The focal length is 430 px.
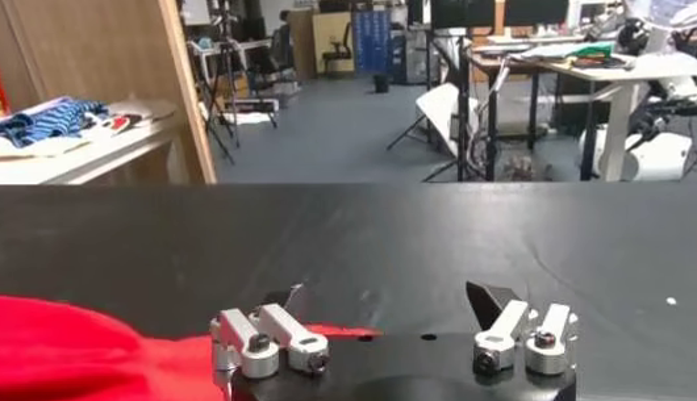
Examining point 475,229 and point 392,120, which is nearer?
point 475,229

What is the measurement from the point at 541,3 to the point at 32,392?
3.946 m

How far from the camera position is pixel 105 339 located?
31.1 cm

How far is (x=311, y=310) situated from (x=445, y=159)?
2.817 metres

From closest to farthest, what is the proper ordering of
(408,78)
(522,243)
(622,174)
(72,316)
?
(72,316)
(522,243)
(622,174)
(408,78)

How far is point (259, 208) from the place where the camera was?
1.841 ft

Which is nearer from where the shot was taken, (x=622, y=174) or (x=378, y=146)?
(x=622, y=174)

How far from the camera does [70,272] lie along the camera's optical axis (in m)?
0.456

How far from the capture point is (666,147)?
7.714ft

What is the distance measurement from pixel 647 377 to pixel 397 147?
10.545 ft

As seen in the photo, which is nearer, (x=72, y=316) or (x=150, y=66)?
(x=72, y=316)

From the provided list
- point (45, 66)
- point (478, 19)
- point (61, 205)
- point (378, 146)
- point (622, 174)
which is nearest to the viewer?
point (61, 205)

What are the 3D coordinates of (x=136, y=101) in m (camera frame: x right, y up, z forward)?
(-0.587, 0.274, 1.216)

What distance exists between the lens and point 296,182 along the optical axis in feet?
9.721

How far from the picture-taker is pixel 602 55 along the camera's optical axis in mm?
1479

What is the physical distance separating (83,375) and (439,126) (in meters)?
2.944

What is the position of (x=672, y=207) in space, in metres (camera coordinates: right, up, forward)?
(0.359, -0.007, 0.459)

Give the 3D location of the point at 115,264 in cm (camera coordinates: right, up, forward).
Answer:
(-24.3, -6.7, 46.1)

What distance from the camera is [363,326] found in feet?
1.107

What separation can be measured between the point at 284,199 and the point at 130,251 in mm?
191

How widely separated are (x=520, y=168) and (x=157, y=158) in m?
2.116

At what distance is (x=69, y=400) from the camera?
265 mm

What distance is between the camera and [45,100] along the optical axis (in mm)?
1447
